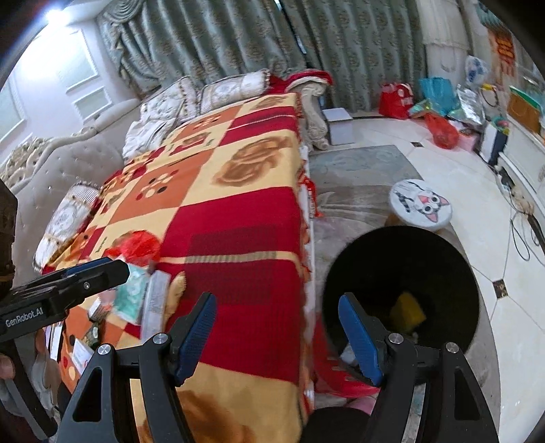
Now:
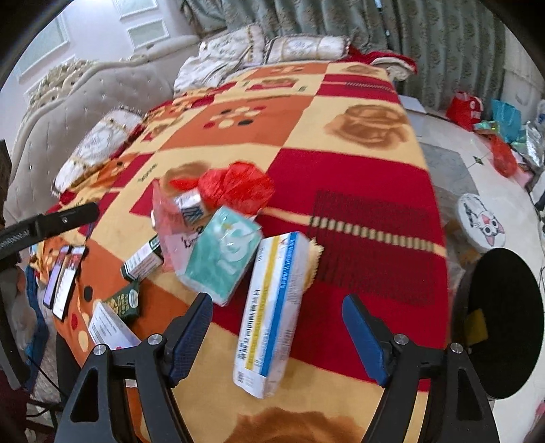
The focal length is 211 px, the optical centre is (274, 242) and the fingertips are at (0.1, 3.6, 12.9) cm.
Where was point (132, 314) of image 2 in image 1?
[95, 342]
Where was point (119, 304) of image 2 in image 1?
[88, 338]
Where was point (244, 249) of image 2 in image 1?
[138, 287]
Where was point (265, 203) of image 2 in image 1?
[157, 255]
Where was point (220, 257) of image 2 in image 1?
[127, 294]
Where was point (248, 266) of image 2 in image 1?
[143, 298]
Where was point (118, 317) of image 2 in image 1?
[89, 347]
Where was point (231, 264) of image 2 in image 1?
[133, 297]
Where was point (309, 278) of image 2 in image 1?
[174, 302]
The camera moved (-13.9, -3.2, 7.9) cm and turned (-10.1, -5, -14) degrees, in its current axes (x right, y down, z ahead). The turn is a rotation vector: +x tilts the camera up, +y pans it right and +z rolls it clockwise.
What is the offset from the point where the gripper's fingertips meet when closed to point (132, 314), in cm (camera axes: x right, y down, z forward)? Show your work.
Match in image 1: (95, 342)
Lens distortion: too large to triangulate
Depth ≈ 18.5 cm
Right of the camera ≈ -15.7 cm
Down from the camera ≈ 7.9 cm
Offset = (right, down, depth) − fingertips = (-15.7, 7.9, 18.5) − (0.1, 3.6, 12.9) = (-15.8, 4.3, 5.6) cm
Would the fingertips close on that exact spot? no
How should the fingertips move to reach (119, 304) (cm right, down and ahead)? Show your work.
Match in image 1: (88, 338)
Lens distortion: too large to triangulate
Depth ≈ 19.5 cm
Right of the camera ≈ -18.6 cm
Down from the camera ≈ 7.4 cm
Offset = (right, down, depth) − fingertips = (-18.6, 7.4, 19.5) − (0.1, 3.6, 12.9) = (-18.7, 3.8, 6.6) cm
Would the fingertips close on that exact spot? no
